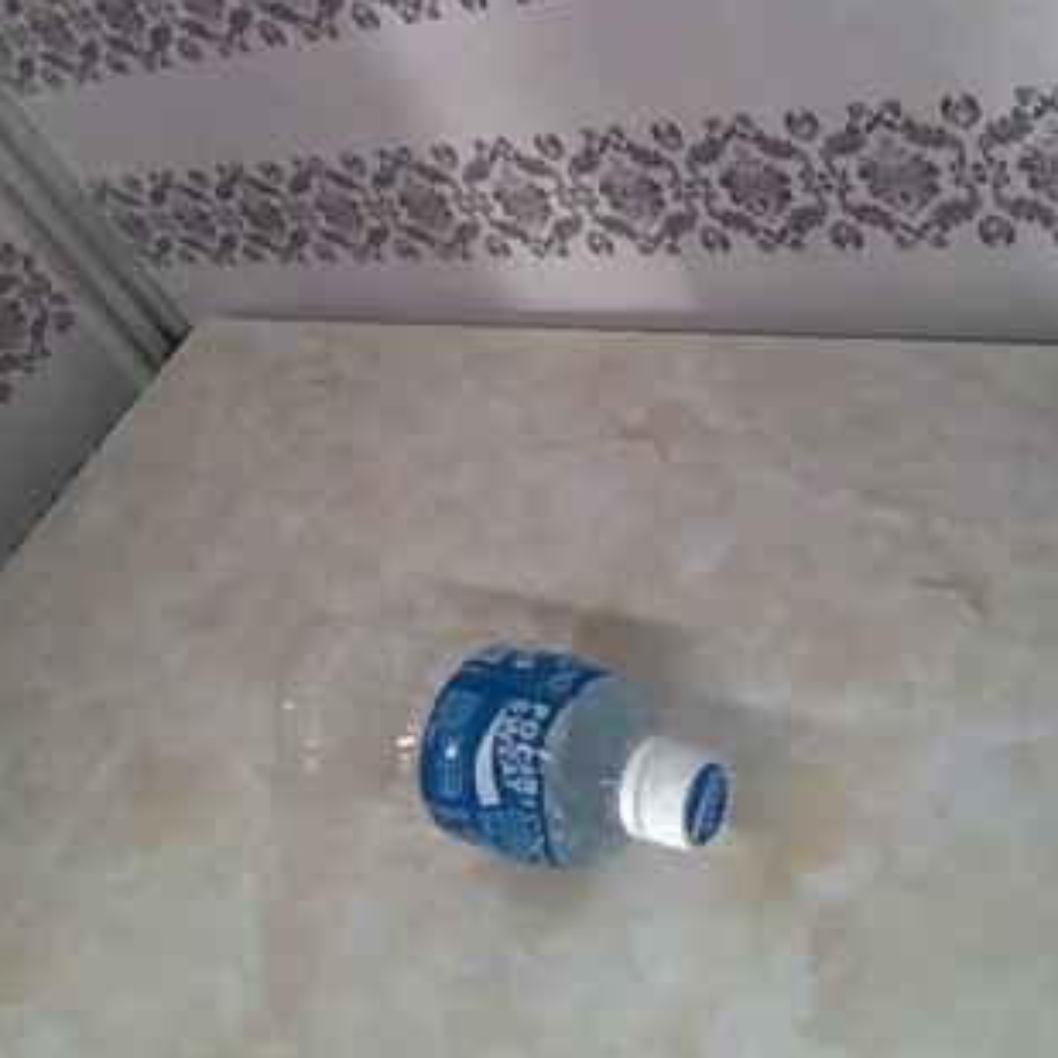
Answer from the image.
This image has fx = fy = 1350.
The blue-labelled bottle at pixel column 525, row 748 is approximately 6 cm in width.
